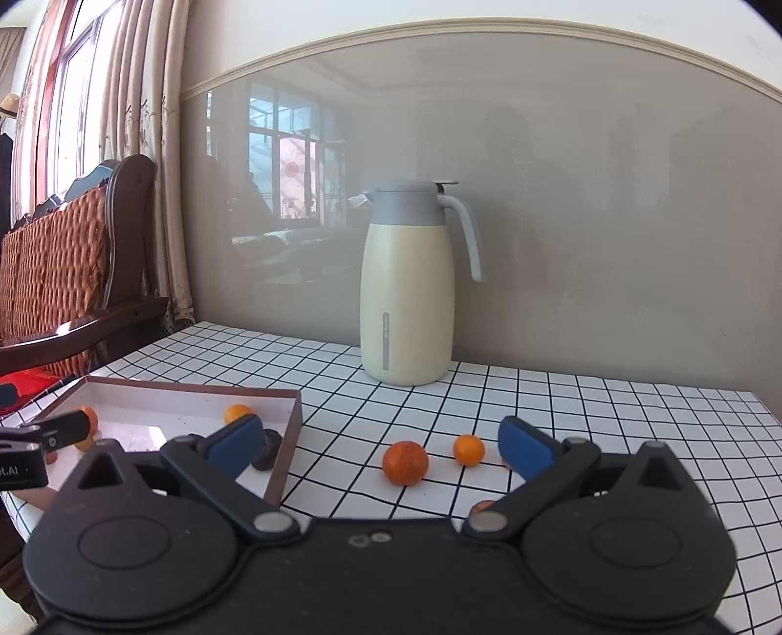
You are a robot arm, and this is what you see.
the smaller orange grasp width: 1.3 inches
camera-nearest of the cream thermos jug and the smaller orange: the smaller orange
